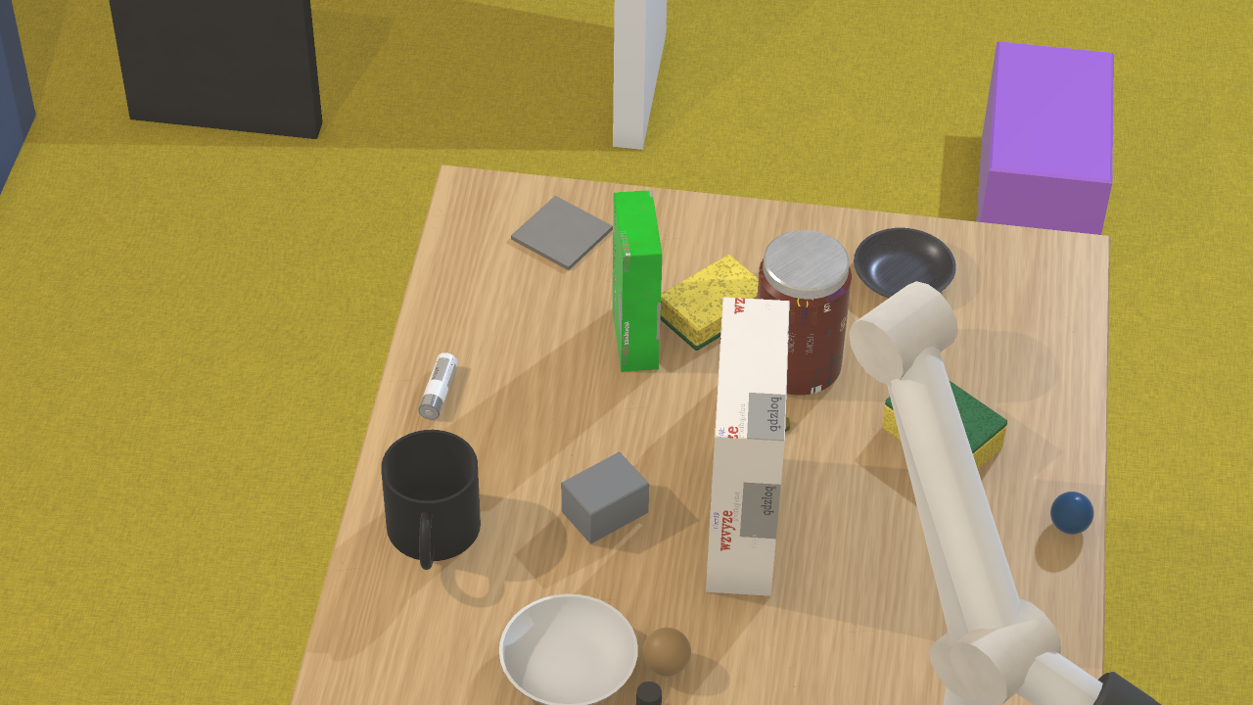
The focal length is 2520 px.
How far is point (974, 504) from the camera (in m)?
1.832
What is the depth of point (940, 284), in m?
2.539
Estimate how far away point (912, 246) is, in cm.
257.8
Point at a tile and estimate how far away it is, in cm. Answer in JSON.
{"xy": [561, 232], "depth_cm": 258.9}
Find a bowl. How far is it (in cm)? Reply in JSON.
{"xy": [568, 650], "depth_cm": 223.3}
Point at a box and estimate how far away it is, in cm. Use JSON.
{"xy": [636, 280], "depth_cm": 237.3}
